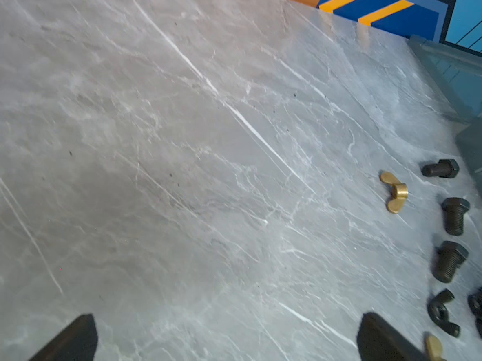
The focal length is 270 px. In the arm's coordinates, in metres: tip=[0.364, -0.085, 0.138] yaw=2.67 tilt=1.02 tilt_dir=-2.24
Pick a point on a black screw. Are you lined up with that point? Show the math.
Black screw: at (452, 253)
Where the gripper would land, going straight down: (172, 338)
Gap right in the image ≈ 0.291 m
Gap up in the image ≈ 0.072 m
Image right, in the arm's axes = (cos(yaw), sin(yaw)) = (cos(2.67), sin(2.67)) = (-0.891, 0.454)
Image up, in the arm's axes = (-sin(yaw), cos(yaw)) = (-0.454, -0.891)
Move = gap right · image right + gap up · image up = 0.291 · (-0.891, 0.454) + 0.072 · (-0.454, -0.891) = (-0.292, 0.068) m
New position = tip + move = (0.364, -0.085) + (-0.292, 0.068) = (0.072, -0.017) m
Length of the move = √((-0.292)² + 0.068²) = 0.300 m
Lined up (within 0.02 m)? 0.300 ≥ 0.02, so no
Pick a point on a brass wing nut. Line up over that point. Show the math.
Brass wing nut: at (400, 192)
Where the gripper would land, going straight down: (172, 338)
Gap right in the image ≈ 0.245 m
Gap up in the image ≈ 0.135 m
Image right, in the arm's axes = (cos(yaw), sin(yaw)) = (cos(2.67), sin(2.67)) = (-0.891, 0.454)
Image up, in the arm's axes = (-sin(yaw), cos(yaw)) = (-0.454, -0.891)
Move = gap right · image right + gap up · image up = 0.245 · (-0.891, 0.454) + 0.135 · (-0.454, -0.891) = (-0.280, -0.009) m
New position = tip + move = (0.364, -0.085) + (-0.280, -0.009) = (0.084, -0.094) m
Length of the move = √((-0.280)² + (-0.009)²) = 0.280 m
Lined up already (within 0.02 m)? 0.280 ≥ 0.02, so no
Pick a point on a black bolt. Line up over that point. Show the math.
Black bolt: at (454, 205)
Where the gripper would land, going straight down: (172, 338)
Gap right in the image ≈ 0.325 m
Gap up in the image ≈ 0.129 m
Image right, in the arm's axes = (cos(yaw), sin(yaw)) = (cos(2.67), sin(2.67)) = (-0.891, 0.454)
Image up, in the arm's axes = (-sin(yaw), cos(yaw)) = (-0.454, -0.891)
Move = gap right · image right + gap up · image up = 0.325 · (-0.891, 0.454) + 0.129 · (-0.454, -0.891) = (-0.348, 0.033) m
New position = tip + move = (0.364, -0.085) + (-0.348, 0.033) = (0.016, -0.052) m
Length of the move = √((-0.348)² + 0.033²) = 0.350 m
Lined up already (within 0.02 m)? 0.350 ≥ 0.02, so no
